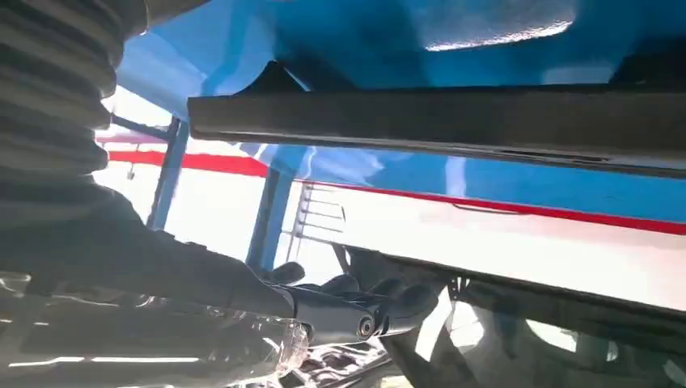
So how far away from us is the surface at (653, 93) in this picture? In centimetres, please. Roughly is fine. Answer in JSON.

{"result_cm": 9}

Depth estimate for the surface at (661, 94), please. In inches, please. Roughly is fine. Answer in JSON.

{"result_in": 3}

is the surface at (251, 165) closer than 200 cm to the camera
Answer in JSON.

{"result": true}

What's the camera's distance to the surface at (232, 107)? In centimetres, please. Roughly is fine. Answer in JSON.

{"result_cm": 18}

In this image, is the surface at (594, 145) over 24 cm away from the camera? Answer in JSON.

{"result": false}

